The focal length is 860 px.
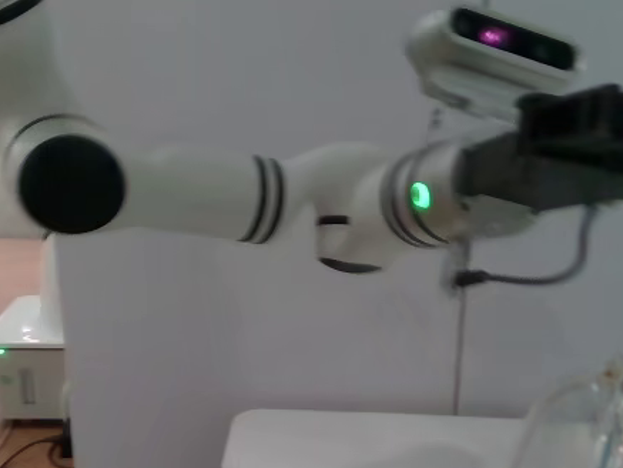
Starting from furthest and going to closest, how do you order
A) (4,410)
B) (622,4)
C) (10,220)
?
(10,220) → (4,410) → (622,4)

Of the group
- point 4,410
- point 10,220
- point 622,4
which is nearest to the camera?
point 622,4

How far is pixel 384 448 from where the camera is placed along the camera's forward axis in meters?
0.78

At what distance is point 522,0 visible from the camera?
29.76 inches

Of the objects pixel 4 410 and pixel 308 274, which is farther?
pixel 4 410

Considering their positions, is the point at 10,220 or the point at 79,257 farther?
the point at 10,220

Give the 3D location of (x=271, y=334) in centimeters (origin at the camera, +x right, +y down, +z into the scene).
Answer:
(-3.9, 9.9, 84.0)

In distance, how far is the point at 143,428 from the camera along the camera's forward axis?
86.8 cm

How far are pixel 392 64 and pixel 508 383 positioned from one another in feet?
1.10

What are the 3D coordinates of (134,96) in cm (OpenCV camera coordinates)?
(-15.9, -12.3, 77.5)

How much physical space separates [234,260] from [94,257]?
133 mm

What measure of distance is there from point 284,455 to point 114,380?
0.659ft

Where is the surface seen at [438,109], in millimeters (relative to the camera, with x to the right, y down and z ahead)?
(111, -109, 769)

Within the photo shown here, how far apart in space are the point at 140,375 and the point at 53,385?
4.100 ft

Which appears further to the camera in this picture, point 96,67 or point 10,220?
point 10,220

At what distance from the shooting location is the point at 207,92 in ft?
2.55

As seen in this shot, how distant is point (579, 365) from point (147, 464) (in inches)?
17.53

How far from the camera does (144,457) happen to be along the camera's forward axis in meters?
0.88

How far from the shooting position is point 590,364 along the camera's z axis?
85.8 cm

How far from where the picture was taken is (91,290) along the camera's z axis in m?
0.82

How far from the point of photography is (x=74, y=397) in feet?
2.81

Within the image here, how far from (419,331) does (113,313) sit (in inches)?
11.77

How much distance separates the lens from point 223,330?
0.84 m
